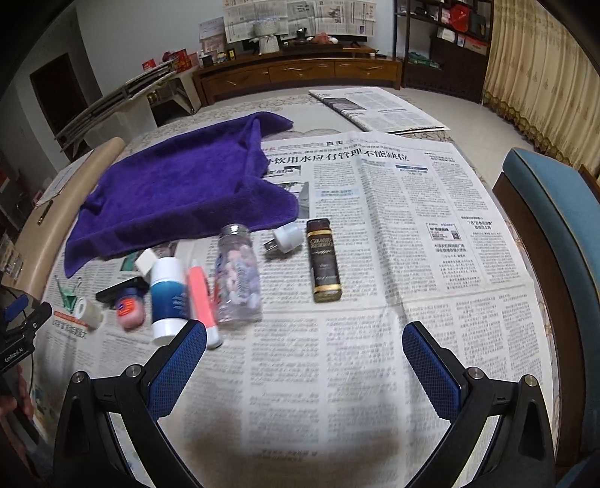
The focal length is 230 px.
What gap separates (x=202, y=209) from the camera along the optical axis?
0.209 metres

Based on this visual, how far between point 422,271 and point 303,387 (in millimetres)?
139

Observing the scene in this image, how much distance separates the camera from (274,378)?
154mm

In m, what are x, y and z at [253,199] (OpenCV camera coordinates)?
(-0.050, -0.055, 0.217)

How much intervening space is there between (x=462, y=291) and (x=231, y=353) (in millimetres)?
206

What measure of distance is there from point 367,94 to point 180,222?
500 mm

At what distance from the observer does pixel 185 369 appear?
0.080 meters

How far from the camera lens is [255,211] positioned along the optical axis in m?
0.223

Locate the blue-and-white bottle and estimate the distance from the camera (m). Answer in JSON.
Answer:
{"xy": [169, 297], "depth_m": 0.162}

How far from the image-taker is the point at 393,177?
258 millimetres

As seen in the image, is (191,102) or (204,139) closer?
(204,139)

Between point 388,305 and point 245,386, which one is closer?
point 245,386

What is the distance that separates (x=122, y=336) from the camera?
0.175 m

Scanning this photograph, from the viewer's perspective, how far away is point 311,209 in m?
0.240

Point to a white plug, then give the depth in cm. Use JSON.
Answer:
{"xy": [287, 238], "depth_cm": 19.8}

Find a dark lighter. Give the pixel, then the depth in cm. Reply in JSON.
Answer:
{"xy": [323, 261], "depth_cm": 19.4}

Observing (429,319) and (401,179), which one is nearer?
(429,319)

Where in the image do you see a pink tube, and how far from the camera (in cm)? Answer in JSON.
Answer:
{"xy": [203, 300], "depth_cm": 18.1}

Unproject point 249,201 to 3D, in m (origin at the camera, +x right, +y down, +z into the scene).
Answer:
(-0.054, -0.053, 0.215)

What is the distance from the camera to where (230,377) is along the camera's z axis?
0.156m

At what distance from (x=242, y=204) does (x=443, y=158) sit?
297mm
